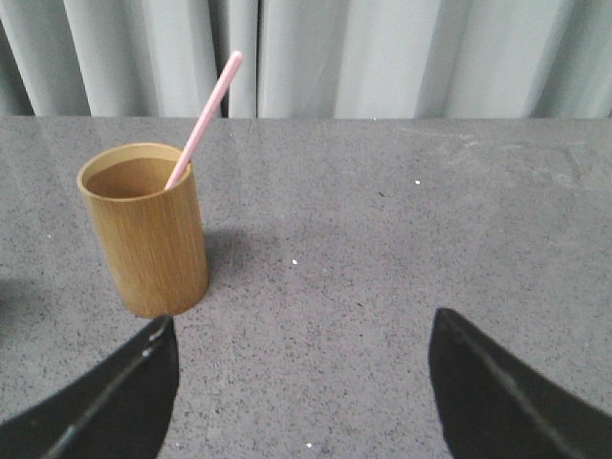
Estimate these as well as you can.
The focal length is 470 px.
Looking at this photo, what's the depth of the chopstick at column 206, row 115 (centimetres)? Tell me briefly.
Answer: Estimated at 34.2 centimetres.
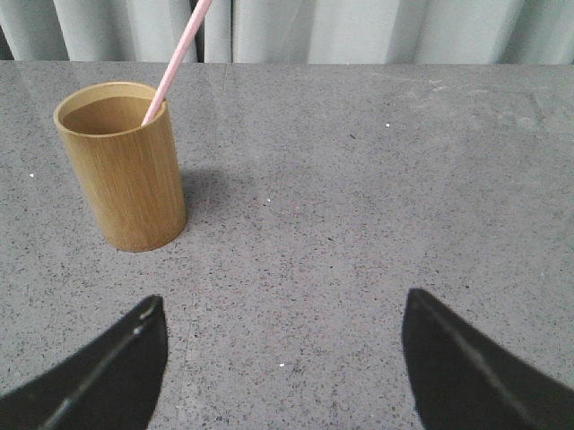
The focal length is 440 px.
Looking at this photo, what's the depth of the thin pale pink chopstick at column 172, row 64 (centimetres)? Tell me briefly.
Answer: Estimated at 33.0 centimetres.
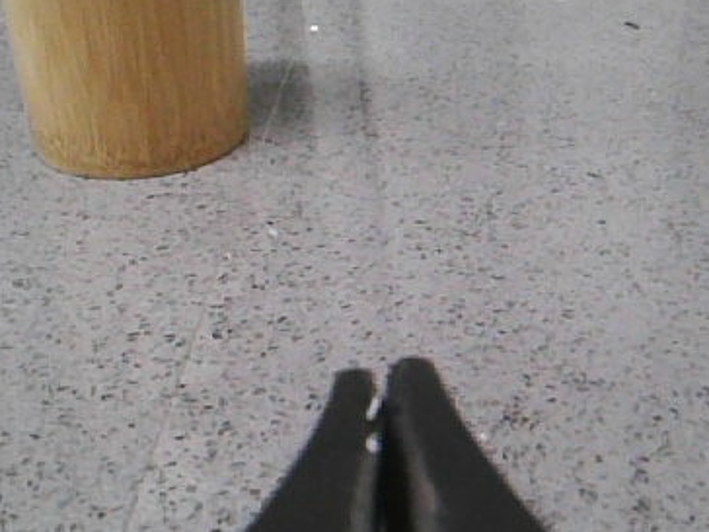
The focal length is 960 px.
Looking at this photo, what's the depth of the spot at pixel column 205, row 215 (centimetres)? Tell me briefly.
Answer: Estimated at 31.6 centimetres.
